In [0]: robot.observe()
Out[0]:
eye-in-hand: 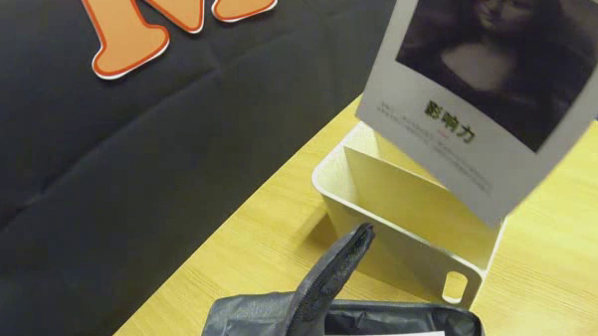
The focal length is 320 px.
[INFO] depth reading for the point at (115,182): 0.412 m
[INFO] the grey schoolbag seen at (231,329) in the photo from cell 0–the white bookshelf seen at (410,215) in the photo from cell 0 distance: 0.335 m
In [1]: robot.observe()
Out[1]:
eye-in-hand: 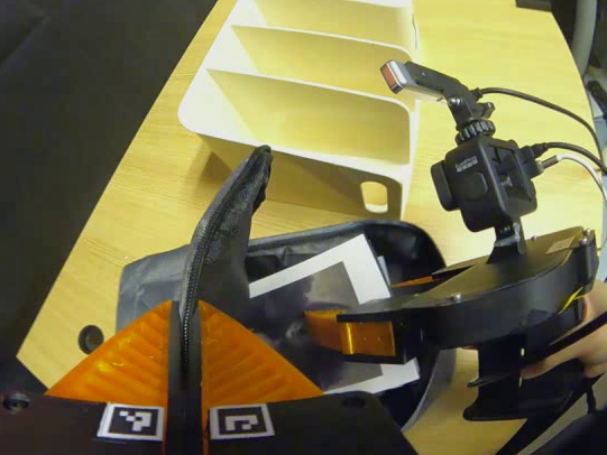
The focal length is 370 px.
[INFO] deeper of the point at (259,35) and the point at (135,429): The point at (259,35)
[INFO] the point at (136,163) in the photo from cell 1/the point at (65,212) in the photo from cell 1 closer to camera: The point at (65,212) in the photo from cell 1
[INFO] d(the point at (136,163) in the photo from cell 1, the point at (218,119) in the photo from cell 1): 0.271 m
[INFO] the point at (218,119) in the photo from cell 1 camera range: 0.409 m
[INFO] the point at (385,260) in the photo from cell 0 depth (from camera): 0.401 m
